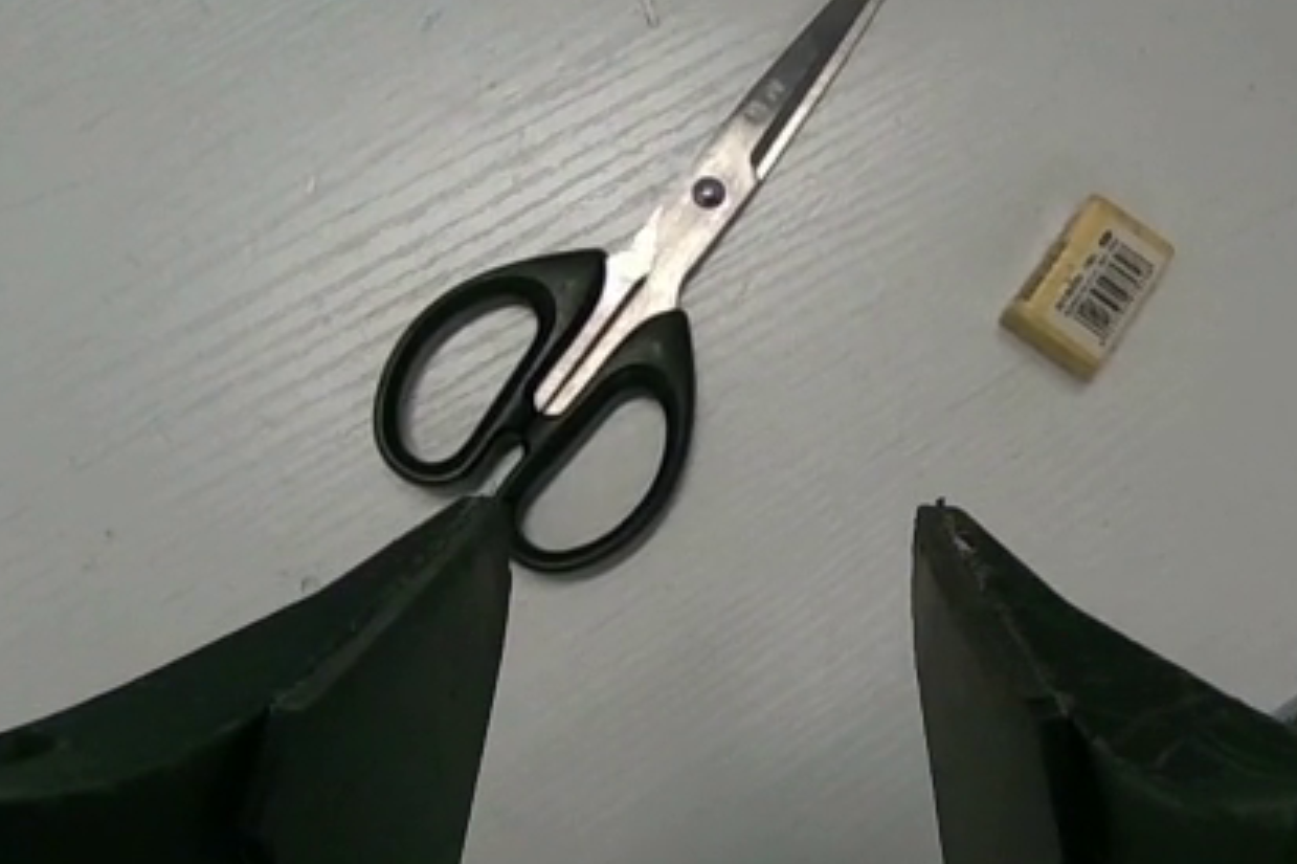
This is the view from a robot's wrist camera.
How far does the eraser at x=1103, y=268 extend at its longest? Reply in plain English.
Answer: Estimated 3.5 centimeters.
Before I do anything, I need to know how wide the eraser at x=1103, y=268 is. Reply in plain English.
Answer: About 2.2 centimeters, judging by the image.
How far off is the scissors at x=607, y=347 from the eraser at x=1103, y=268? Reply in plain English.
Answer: roughly 10.6 centimeters
